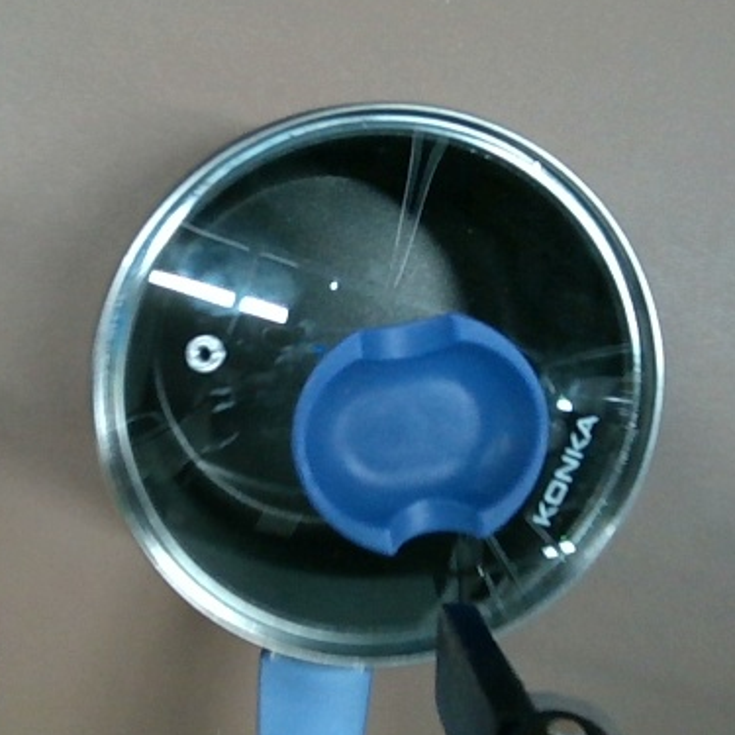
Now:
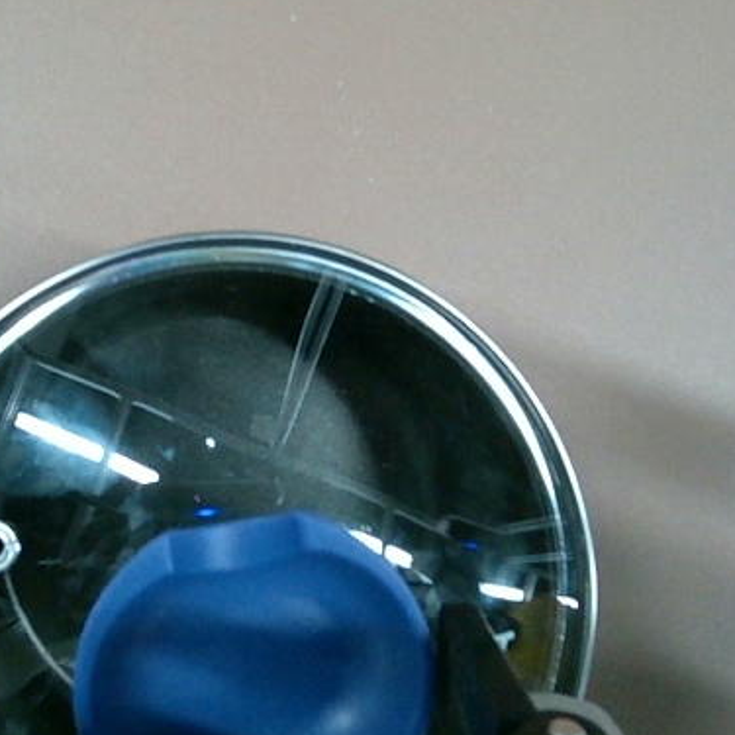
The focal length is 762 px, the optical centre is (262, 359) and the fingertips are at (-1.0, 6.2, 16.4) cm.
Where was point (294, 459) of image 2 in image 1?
[402, 296]
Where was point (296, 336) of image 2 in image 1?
[401, 190]
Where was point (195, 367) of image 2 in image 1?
[314, 223]
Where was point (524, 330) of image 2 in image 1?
[594, 176]
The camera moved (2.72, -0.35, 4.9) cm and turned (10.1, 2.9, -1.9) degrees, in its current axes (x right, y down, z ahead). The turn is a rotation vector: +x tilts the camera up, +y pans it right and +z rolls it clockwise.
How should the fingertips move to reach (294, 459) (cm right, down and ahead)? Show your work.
In image 1: (402, 296)
Lens distortion: small
Corrected for the turn = (402, 296) rotated by (-10.1, -2.9, 1.9) degrees = (362, 435)
Disparity in x = 362 - 294 = 68 px
Pixels from centre = 362 - 262 = 100 px
Depth = (focal length * move right - pixels from centre * move ahead) / disparity = (762 * 2.72 - 100 * 4.9) / 68 = (2072.64 - 490) / 68 = 1582.64 / 68 = 23.3 cm
Right of the camera = (x - centre x) * depth / focal length = (294 - 262) * 23.3 / 762 = 1.0 cm
Down from the camera = (y - centre y) * depth / focal length = (459 - 359) * 23.3 / 762 = 3.1 cm
Offset = (right, down, depth) - fingertips = (1.0, 3.1, 23.3) - (-1.0, 6.2, 16.4) = (2.0, -3.1, 6.9) cm
Between the fingers? no
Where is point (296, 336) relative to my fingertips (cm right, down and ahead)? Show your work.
In image 1: (401, 190)
Lens distortion: small
Corrected for the turn = (401, 190) rotated by (-10.1, -2.9, 1.9) degrees = (362, 332)
Disparity in x = 362 - 296 = 66 px
Pixels from centre = 362 - 262 = 100 px
Depth = (focal length * move right - pixels from centre * move ahead) / disparity = (762 * 2.72 - 100 * 4.9) / 66 = (2072.64 - 490) / 66 = 1582.64 / 66 = 24.0 cm
Right of the camera = (x - centre x) * depth / focal length = (296 - 262) * 24.0 / 762 = 1.1 cm
Down from the camera = (y - centre y) * depth / focal length = (336 - 359) * 24.0 / 762 = -0.7 cm
Offset = (right, down, depth) - fingertips = (1.1, -0.7, 24.0) - (-1.0, 6.2, 16.4) = (2.1, -6.9, 7.6) cm
Between the fingers? no
